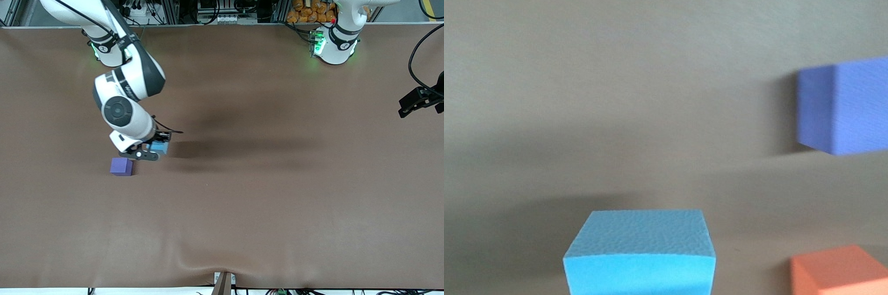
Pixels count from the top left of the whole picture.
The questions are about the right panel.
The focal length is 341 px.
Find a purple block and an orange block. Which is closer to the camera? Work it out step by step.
Purple block: pixel (864, 102), depth: about 21.8 cm
Orange block: pixel (845, 294), depth: about 26.8 cm
Depths: 21.8 < 26.8
Answer: purple block
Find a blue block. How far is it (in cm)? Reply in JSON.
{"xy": [639, 278], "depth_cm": 13.2}
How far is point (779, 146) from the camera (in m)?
0.29
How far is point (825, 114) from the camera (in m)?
0.23
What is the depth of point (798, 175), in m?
0.30
